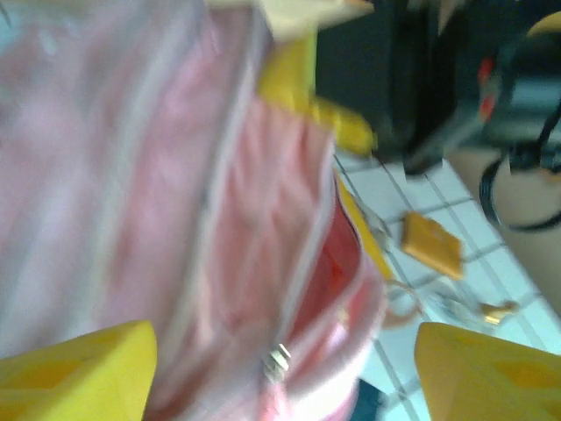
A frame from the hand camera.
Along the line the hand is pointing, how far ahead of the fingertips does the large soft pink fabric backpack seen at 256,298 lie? ~66 mm
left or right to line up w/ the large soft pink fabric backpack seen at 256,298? Left
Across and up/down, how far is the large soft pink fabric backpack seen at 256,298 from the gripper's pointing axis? 13 mm to the left, 42 mm down
